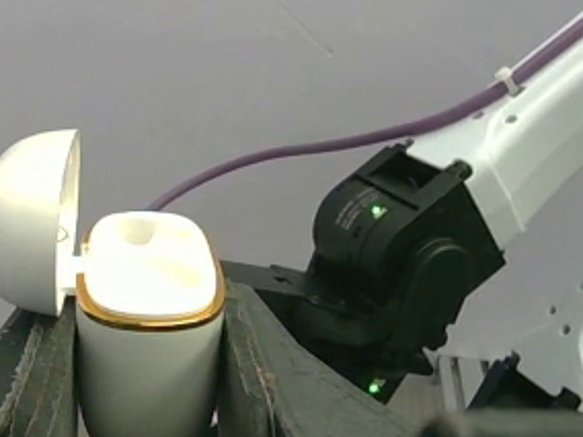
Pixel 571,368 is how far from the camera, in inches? 19.2 in
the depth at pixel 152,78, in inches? 31.3 in
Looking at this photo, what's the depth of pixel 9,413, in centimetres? 8.1 cm
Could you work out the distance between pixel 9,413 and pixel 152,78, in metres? 0.740 m
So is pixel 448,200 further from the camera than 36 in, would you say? no
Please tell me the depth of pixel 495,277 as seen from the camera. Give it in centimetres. 83.2 cm
